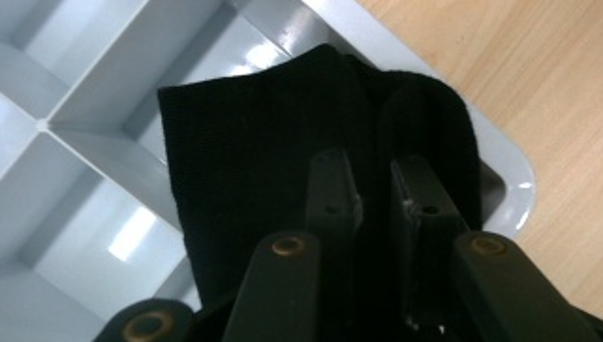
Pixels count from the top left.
Input: Find out if the tray @ (371,19) is farther than 5 centimetres from the camera
Write 1 for yes and 0 for no.
Output: 1
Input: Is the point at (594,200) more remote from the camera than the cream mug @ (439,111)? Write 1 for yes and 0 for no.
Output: This photo doesn't show any cream mug.
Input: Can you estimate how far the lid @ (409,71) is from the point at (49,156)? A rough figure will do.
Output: I can't see the lid here.
